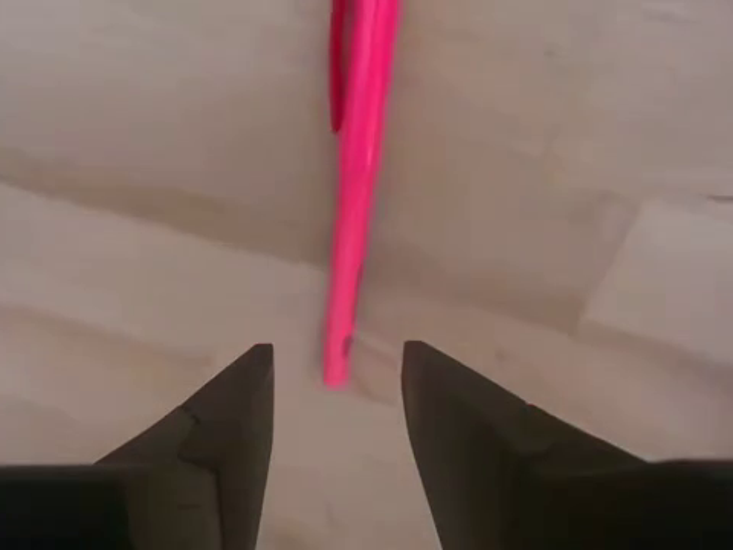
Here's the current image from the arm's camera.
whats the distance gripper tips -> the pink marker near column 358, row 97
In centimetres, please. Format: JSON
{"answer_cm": 7.0}
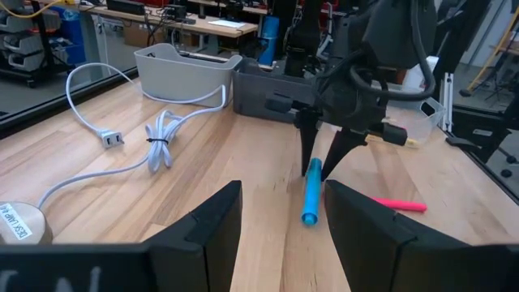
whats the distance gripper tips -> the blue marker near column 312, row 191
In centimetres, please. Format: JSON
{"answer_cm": 22.1}
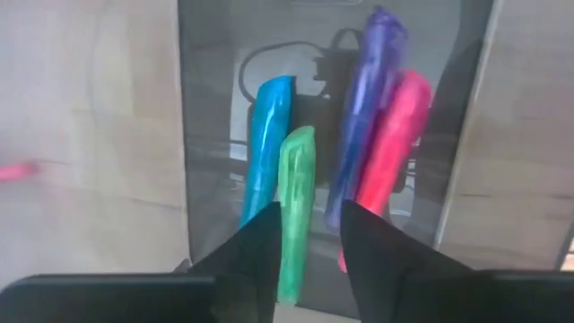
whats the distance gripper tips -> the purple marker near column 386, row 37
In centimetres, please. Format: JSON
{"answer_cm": 6.9}
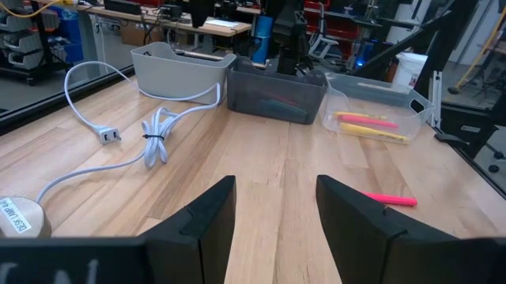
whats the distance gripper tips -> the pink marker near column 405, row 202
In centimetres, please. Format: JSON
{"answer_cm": 29.9}
